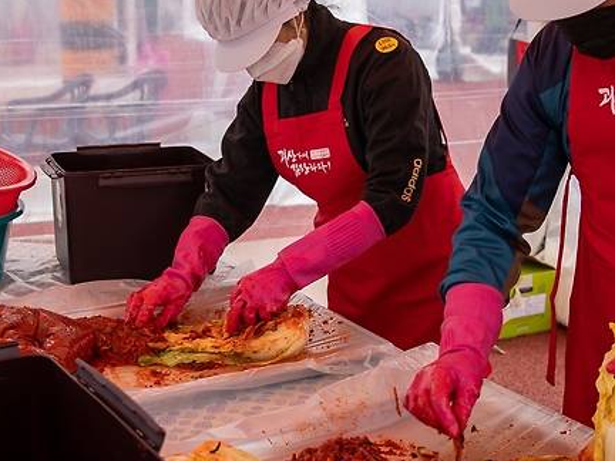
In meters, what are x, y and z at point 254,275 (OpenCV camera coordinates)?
(-0.14, 0.12, 2.59)

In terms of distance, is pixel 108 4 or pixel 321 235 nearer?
pixel 321 235

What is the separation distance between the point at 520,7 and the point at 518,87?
1.30 ft

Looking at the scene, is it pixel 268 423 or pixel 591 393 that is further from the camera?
pixel 591 393

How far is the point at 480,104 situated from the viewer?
585 centimetres

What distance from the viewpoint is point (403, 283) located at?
300 centimetres

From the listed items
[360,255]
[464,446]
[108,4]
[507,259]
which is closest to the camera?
[464,446]

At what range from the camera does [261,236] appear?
5.28 m

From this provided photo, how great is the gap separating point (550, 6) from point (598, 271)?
73 centimetres

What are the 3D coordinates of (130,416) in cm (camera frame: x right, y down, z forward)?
(-19, 20, 104)

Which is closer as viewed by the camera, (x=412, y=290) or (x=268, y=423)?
(x=268, y=423)

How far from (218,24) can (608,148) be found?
1.18 m

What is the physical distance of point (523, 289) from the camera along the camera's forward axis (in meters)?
5.71

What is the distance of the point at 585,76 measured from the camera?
7.07ft

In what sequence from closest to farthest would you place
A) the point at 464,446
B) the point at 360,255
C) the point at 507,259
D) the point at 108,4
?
the point at 464,446 < the point at 507,259 < the point at 360,255 < the point at 108,4

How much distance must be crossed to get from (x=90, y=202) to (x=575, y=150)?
4.75 ft

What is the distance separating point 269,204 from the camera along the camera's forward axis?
17.4 feet

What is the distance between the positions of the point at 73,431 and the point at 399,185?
1666mm

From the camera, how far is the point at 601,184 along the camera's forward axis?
2214mm

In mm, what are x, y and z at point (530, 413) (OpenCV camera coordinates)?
(466, 383, 2013)

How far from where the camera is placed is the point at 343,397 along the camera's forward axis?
207cm

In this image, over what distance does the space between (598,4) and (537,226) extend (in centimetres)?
67

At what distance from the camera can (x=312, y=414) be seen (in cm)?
201
